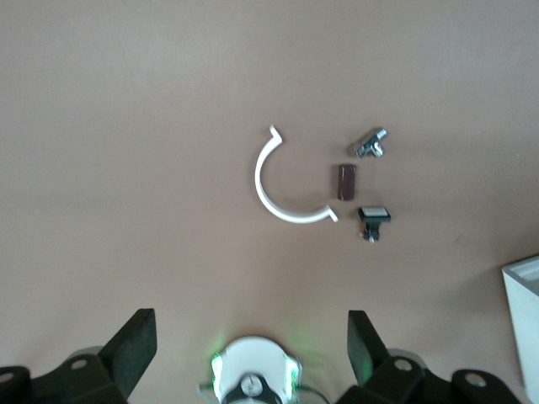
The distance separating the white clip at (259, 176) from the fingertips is 429 millimeters.
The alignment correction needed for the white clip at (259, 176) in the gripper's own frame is 12 millimeters left and 77 millimeters up.
